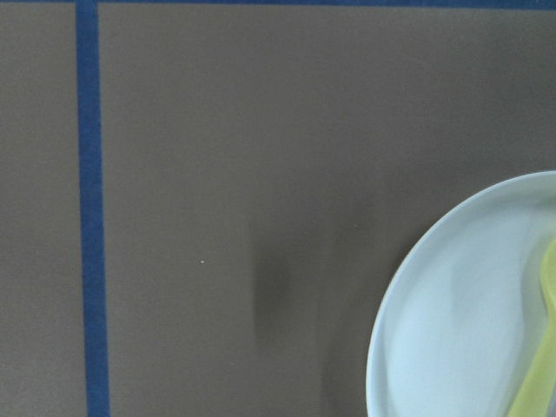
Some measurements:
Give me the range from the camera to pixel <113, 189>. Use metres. roughly 0.185 metres
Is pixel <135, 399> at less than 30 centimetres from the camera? yes
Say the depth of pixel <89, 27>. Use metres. roughly 0.184 metres
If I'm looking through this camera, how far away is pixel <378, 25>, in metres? roughly 0.198 metres
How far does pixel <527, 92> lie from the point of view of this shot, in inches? roughly 8.1 inches
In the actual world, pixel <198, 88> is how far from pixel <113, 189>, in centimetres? roughly 6.1 centimetres
